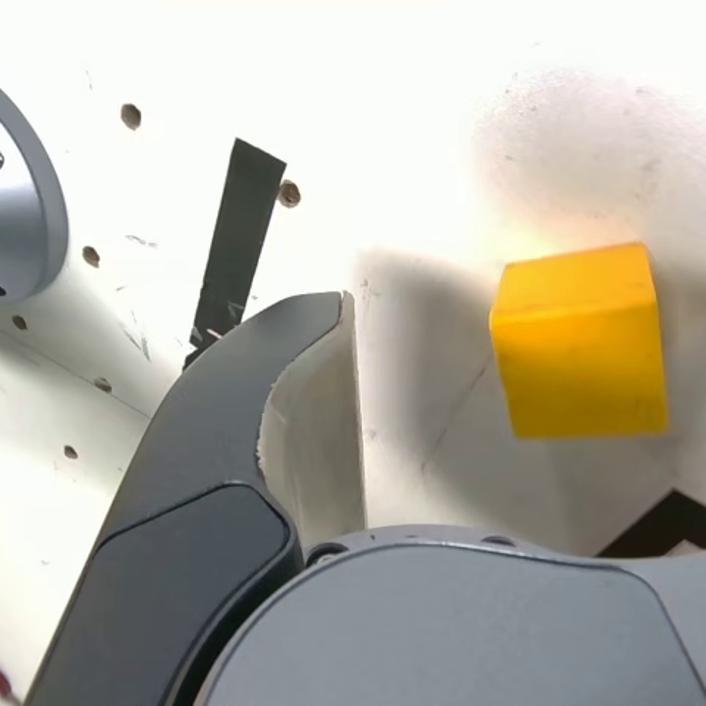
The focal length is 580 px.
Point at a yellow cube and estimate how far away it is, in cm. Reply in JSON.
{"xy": [581, 340], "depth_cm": 14.5}
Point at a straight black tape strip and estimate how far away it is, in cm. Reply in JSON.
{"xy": [236, 236], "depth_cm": 21.3}
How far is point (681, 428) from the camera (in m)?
0.191
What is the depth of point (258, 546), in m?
0.067
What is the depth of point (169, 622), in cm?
6.1
